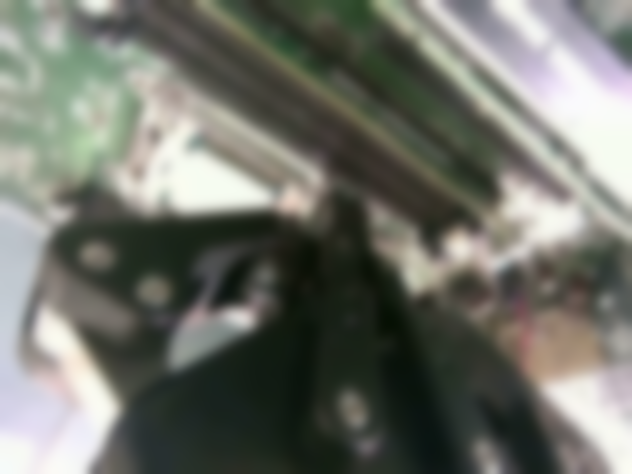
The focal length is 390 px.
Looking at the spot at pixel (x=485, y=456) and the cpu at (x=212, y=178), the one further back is the cpu at (x=212, y=178).
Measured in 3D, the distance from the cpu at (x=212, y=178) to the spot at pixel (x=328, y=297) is 97 millimeters.
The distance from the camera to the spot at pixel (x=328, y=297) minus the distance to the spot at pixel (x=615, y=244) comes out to -73 millimeters.
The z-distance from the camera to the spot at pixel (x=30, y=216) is 213 millimeters.
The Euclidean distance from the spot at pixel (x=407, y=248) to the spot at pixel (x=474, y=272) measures 35 millimeters.
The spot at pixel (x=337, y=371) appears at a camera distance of 67 millimeters.
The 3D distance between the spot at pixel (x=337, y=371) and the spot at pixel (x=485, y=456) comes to 27 millimeters.
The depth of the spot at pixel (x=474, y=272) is 186 millimeters.
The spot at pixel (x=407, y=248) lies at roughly 183 millimeters from the camera.
